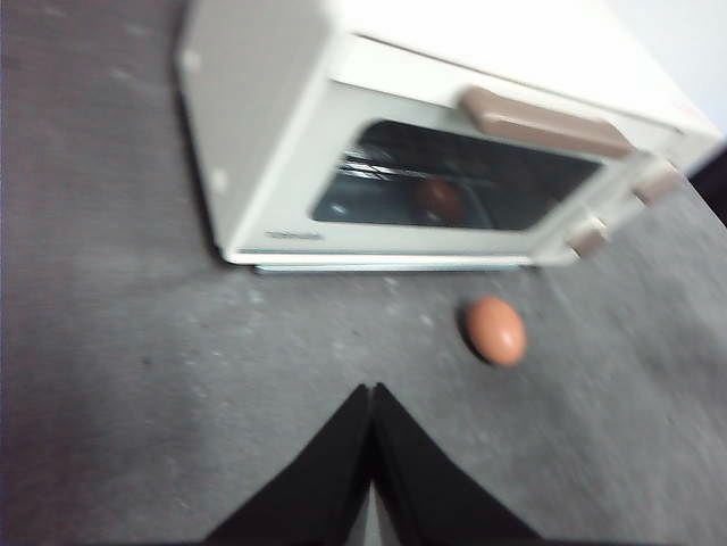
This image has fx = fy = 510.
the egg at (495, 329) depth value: 42 cm
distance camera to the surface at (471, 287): 48 cm
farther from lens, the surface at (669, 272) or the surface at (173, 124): The surface at (669, 272)
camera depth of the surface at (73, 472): 25 cm
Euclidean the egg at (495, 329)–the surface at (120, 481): 28 cm
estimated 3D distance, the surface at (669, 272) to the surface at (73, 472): 72 cm
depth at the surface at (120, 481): 26 cm
